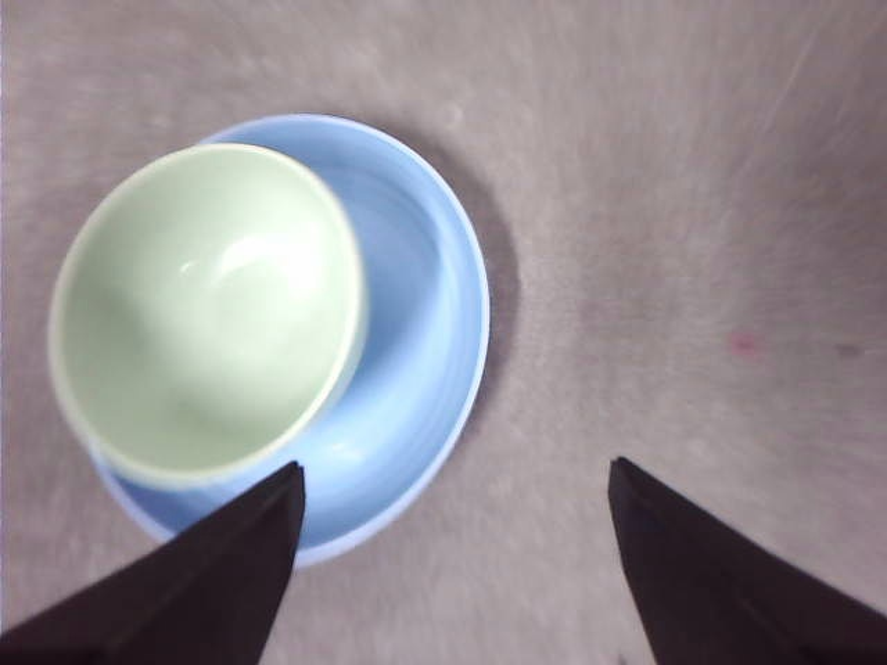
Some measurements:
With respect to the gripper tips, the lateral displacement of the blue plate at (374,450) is 1.4 inches left.
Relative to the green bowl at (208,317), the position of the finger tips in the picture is lower.
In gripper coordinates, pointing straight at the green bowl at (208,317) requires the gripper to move down.
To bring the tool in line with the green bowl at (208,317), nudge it left.
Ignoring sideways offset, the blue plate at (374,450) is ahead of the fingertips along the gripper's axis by 5.4 inches.
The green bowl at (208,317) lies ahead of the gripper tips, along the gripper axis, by 7.6 inches.
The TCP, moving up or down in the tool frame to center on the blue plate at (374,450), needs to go 3.1 inches down.
